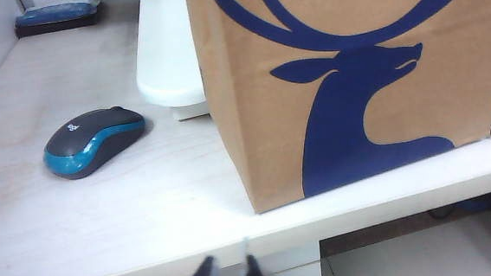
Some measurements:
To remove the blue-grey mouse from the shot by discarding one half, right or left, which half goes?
Left.
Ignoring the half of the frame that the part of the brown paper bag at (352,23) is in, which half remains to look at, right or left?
Left.
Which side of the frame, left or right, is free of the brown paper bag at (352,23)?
Left.
